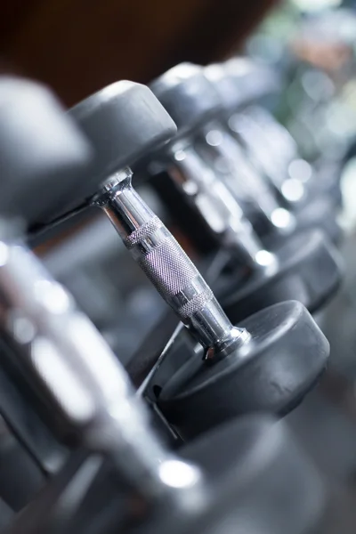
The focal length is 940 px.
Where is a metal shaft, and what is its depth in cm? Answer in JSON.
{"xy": [168, 266], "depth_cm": 64.4}
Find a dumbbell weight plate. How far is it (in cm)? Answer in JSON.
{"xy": [249, 372], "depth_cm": 61.3}
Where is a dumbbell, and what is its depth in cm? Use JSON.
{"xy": [182, 284], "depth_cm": 64.8}
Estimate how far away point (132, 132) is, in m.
0.562
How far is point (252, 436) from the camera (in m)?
0.555
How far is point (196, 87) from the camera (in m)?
0.729
